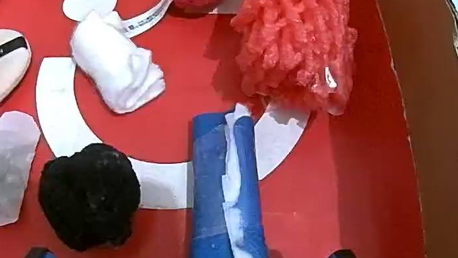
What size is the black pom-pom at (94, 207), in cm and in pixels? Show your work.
Actual size: about 3.5 cm
Edge pixels: (74, 155), (109, 244)
Apparent size = sqrt((109 - 74)^2 + (244 - 155)^2) = 96 px
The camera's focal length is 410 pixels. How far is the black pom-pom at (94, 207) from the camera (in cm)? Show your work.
Depth = focal length * actual size / apparent size = 410 * 3.5 / 96 = 14.9 cm
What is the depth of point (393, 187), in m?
0.145
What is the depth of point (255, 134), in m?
0.177
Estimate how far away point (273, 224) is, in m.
0.159
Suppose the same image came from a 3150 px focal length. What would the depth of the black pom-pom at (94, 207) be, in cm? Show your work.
Depth = focal length * actual size / apparent size = 3150 * 3.5 / 96 = 114.8 cm
